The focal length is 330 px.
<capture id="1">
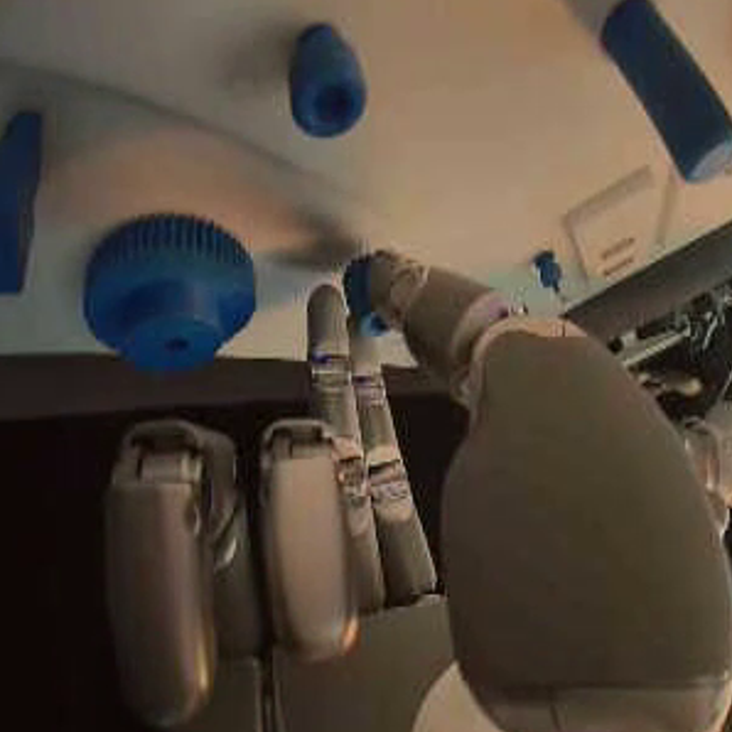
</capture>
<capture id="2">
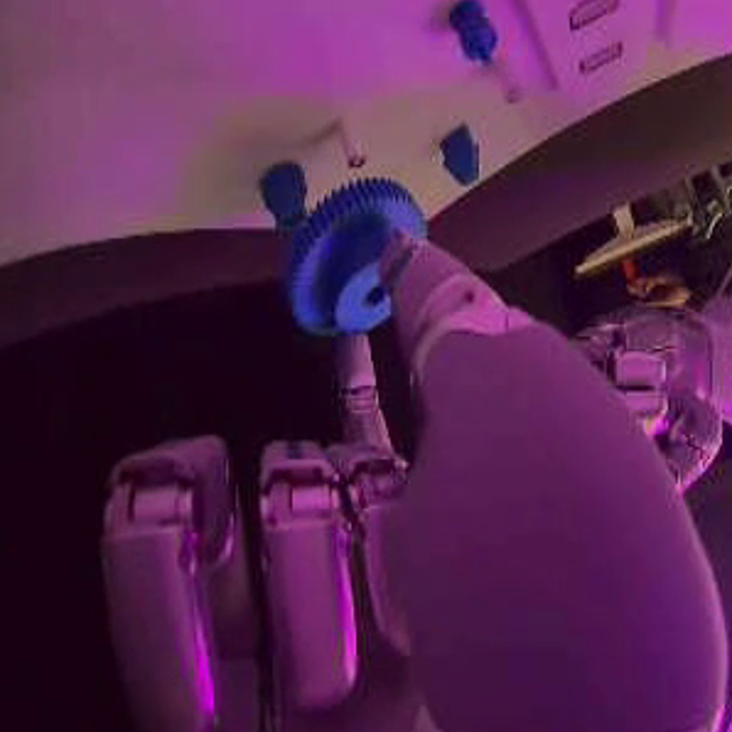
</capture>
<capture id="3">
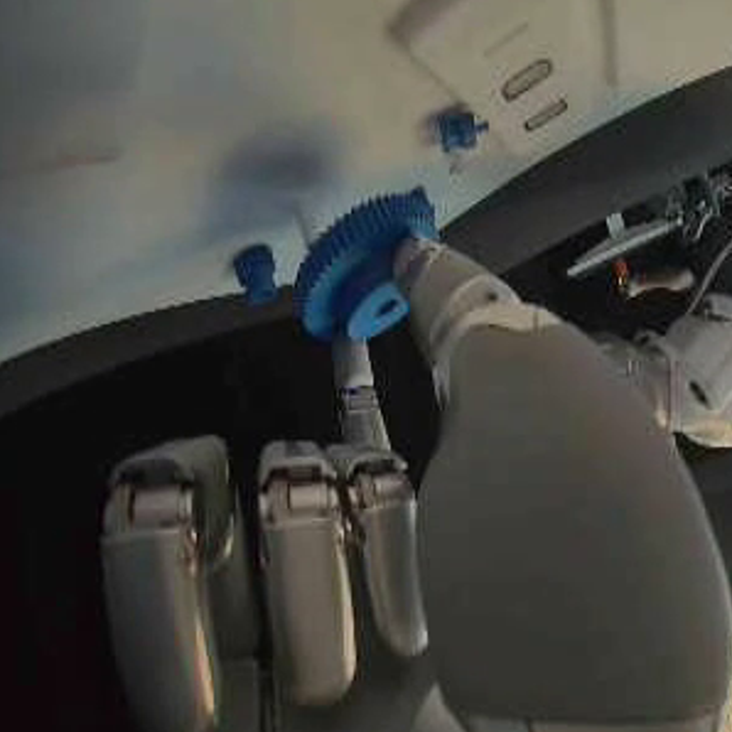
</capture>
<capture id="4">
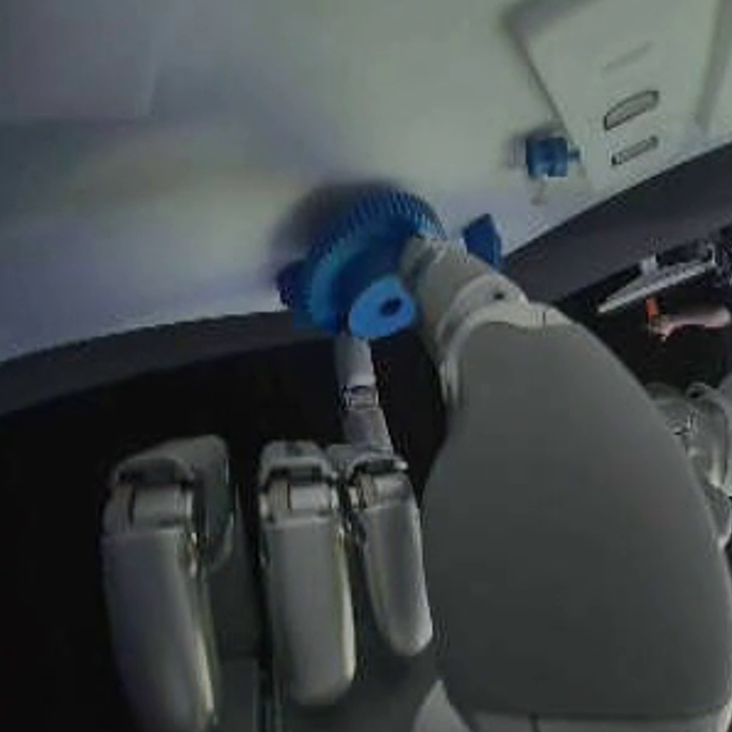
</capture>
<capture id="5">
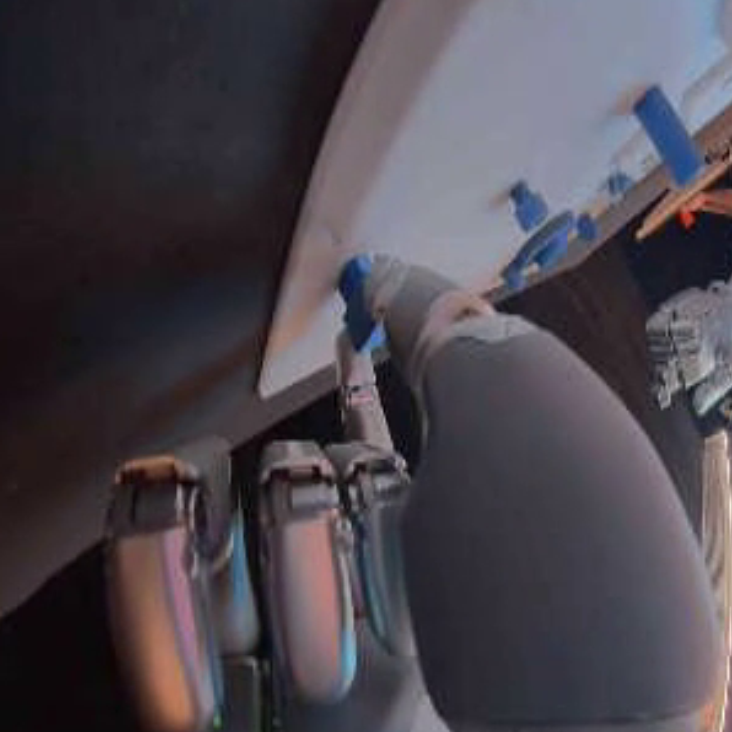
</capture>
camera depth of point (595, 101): 3.3 inches
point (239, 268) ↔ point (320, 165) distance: 1.5 inches
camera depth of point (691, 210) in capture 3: 32.3 inches
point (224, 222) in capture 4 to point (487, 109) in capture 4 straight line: 3.6 inches
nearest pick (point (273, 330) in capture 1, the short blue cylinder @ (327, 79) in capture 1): the short blue cylinder @ (327, 79) in capture 1
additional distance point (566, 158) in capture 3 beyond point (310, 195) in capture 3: 2.0 inches
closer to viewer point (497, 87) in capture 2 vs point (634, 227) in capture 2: point (497, 87) in capture 2
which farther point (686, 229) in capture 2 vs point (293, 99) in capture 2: point (686, 229) in capture 2
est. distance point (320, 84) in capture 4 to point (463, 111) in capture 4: 1.9 inches
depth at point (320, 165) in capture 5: 3.3 inches
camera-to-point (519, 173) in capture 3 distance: 8.5 inches
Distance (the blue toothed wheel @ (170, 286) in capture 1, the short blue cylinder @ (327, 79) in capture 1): 2.7 inches
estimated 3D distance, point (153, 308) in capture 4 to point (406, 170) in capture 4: 4.6 inches
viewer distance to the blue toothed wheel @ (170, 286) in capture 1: 3.7 inches
